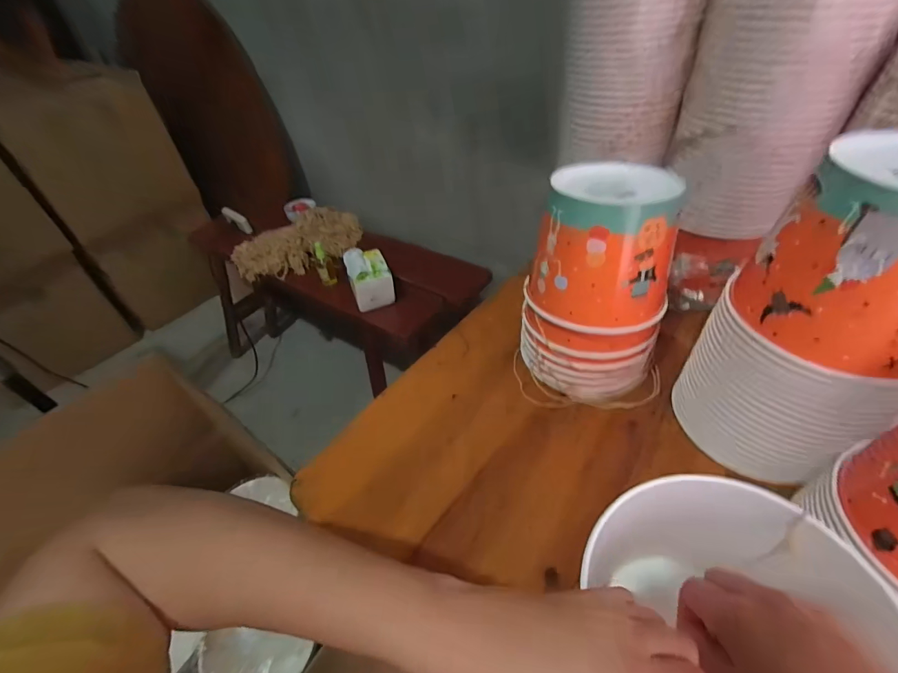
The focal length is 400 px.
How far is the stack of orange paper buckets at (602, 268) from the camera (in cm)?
47.0
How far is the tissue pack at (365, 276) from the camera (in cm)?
99.9
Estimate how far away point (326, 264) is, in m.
1.04
